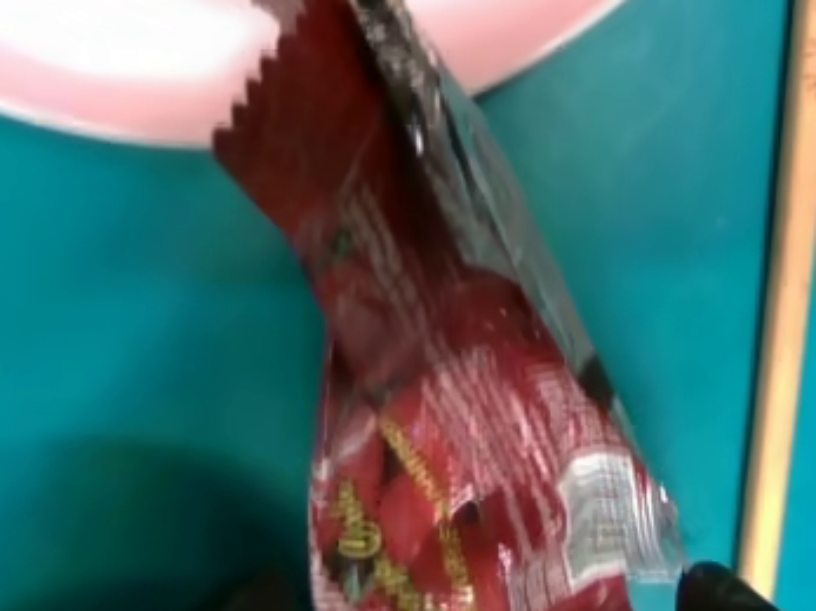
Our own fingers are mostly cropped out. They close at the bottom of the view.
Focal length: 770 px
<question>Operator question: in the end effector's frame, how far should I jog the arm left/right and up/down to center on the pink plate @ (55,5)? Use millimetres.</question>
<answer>Move 63 mm left and 65 mm up.</answer>
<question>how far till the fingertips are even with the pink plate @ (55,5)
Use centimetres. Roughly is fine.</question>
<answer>About 5 cm.</answer>
